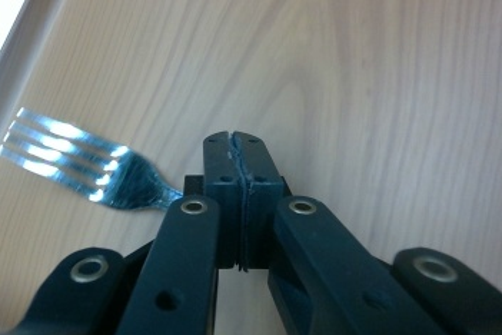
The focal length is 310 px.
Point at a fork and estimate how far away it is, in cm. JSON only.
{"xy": [86, 162], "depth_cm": 13.4}
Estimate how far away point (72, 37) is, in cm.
15.7
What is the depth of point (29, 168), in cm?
14.3
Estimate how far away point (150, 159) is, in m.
0.125
